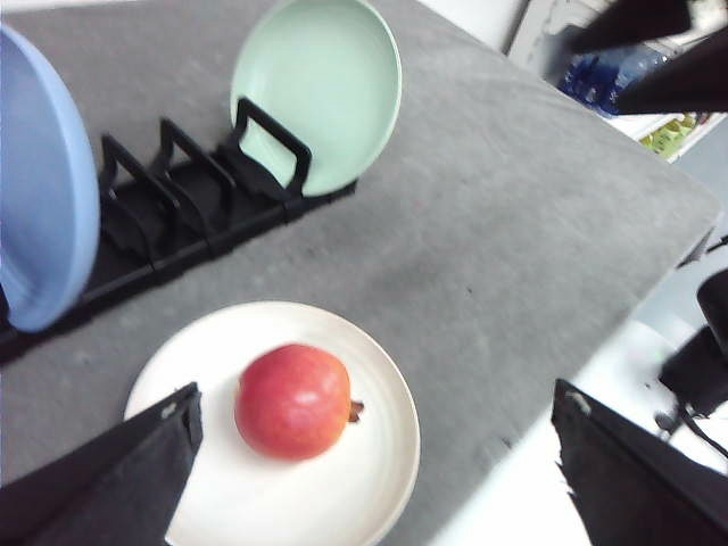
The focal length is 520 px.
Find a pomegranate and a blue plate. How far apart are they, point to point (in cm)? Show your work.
Pomegranate: pixel (294, 406), depth ~ 33.1 cm
Blue plate: pixel (49, 198), depth ~ 35.6 cm
Difference across the image ~ 21.9 cm
Depth difference = 35.6 - 33.1 = 2.5 cm
Distance = sqrt(difference across the image**2 + depth difference**2) = sqrt(21.9**2 + 2.5**2) = 22.0 cm
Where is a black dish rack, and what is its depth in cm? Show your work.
Position in the image: (175, 216)
Edge pixels: (111, 137), (179, 275)
Apparent span = sqrt((179 - 111)**2 + (275 - 137)**2) = 154 px
Physical span ~ 12.9 cm
Distance from the camera = focal length * physical span / apparent span = 520 * 12.9 / 154 = 43.6 cm
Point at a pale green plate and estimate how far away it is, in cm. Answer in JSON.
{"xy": [320, 67], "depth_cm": 54.5}
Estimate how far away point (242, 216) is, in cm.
50.7
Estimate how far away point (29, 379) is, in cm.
37.1
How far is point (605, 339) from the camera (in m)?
0.538
